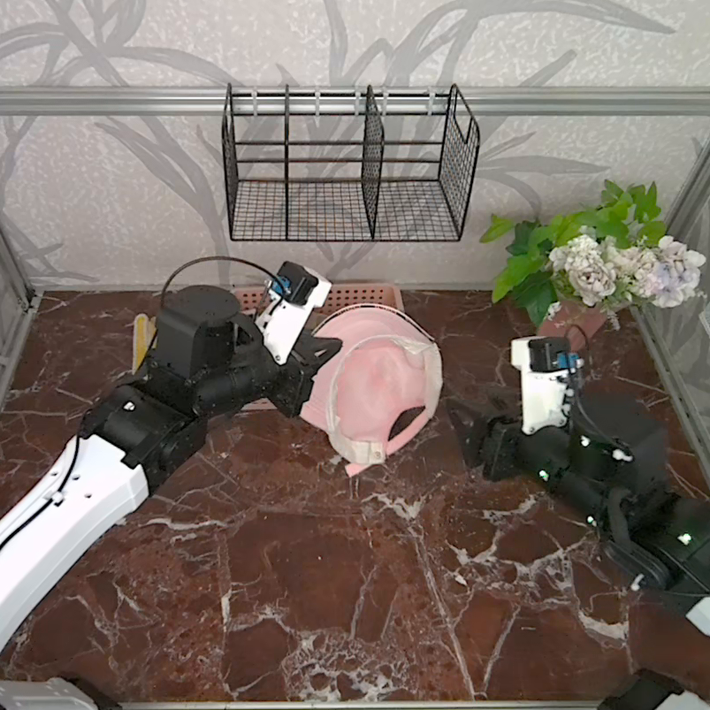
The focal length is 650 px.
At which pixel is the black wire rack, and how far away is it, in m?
(302, 165), 1.075 m
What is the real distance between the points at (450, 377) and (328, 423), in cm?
38.4
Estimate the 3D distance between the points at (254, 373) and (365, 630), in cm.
43.0
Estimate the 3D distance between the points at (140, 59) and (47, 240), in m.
0.404
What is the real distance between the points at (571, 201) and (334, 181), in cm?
41.5
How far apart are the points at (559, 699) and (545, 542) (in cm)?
19.8
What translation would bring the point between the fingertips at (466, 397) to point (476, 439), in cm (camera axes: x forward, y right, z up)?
-8.1, -1.1, -3.5
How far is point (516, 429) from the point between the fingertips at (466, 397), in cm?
10.6
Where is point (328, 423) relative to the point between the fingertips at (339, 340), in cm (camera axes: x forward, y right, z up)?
7.4, -1.0, -9.9
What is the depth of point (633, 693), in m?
0.673
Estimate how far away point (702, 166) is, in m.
1.047
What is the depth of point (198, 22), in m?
0.899
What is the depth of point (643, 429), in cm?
51.3
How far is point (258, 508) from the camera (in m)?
0.956
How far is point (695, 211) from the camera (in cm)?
109.9
